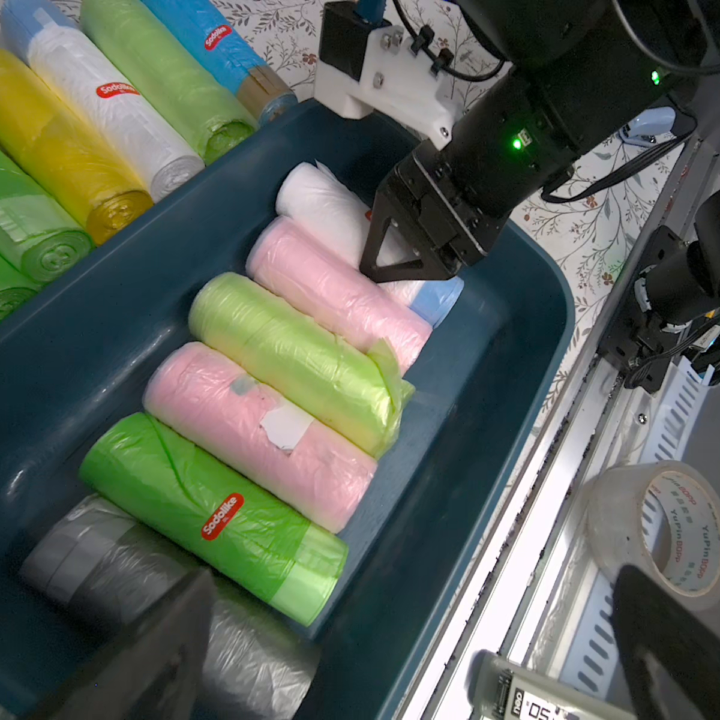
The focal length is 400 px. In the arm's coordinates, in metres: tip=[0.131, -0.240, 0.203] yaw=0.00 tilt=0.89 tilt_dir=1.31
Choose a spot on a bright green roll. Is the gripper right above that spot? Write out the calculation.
Bright green roll: at (348, 386)
Spot straight below the gripper: (330, 555)
Offset right in the picture ≈ 0.002 m
Offset up in the picture ≈ 0.088 m
Picture right, in the arm's axes = (cos(yaw), sin(yaw)) = (cos(0.00), sin(0.00)) = (1.000, 0.000)
Picture up, in the arm's axes = (-sin(yaw), cos(yaw)) = (0.000, 1.000)
Move = offset right × picture right + offset up × picture up = 0.002 × (1.000, 0.000) + 0.088 × (0.000, 1.000) = (0.002, 0.088) m
Target = tip + move = (0.131, -0.240) + (0.002, 0.088) = (0.133, -0.152) m
Distance to move = √(0.002² + 0.088²) = 0.088 m
Lined up (within 0.02 m)? 0.088 ≥ 0.02, so no
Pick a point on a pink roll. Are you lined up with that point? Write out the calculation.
Pink roll: at (292, 266)
Spot straight below the gripper: (330, 555)
Offset right in the picture ≈ -0.037 m
Offset up in the picture ≈ 0.166 m
Picture right, in the arm's axes = (cos(yaw), sin(yaw)) = (cos(0.00), sin(0.00)) = (1.000, 0.000)
Picture up, in the arm's axes = (-sin(yaw), cos(yaw)) = (0.000, 1.000)
Move = offset right × picture right + offset up × picture up = -0.037 × (1.000, 0.000) + 0.166 × (0.000, 1.000) = (-0.037, 0.166) m
Target = tip + move = (0.131, -0.240) + (-0.037, 0.166) = (0.094, -0.074) m
Distance to move = √((-0.037)² + 0.166²) = 0.170 m
Lined up (within 0.02 m)? 0.170 ≥ 0.02, so no
